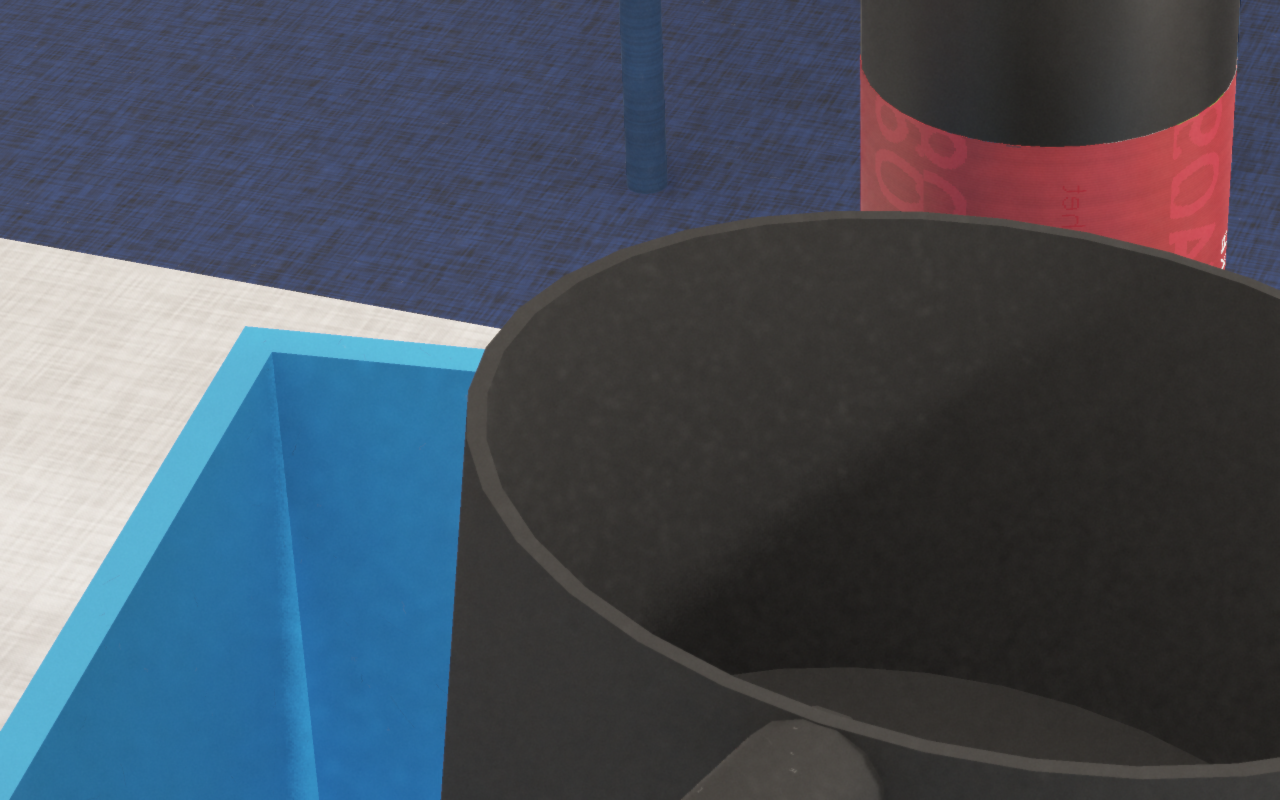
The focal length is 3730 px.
The spot at pixel (339, 388) — depth? (in millimetres) Answer in JSON. Answer: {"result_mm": 731}
Given the spot at pixel (686, 416) and the spot at pixel (617, 640), return the one closer to the camera. Answer in JSON. Answer: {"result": "spot at pixel (617, 640)"}
Which one's further back, the spot at pixel (46, 661) or the spot at pixel (810, 140)? Answer in JSON. Answer: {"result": "spot at pixel (810, 140)"}
